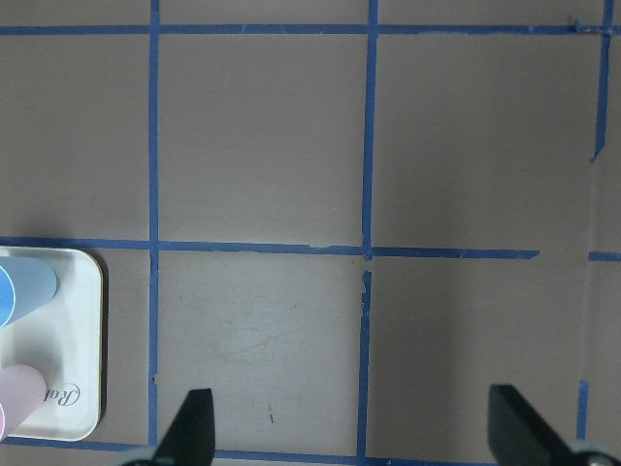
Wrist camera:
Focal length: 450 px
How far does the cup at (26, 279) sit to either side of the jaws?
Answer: 30.7cm to the left.
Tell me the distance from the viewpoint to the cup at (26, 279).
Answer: 45.9cm.
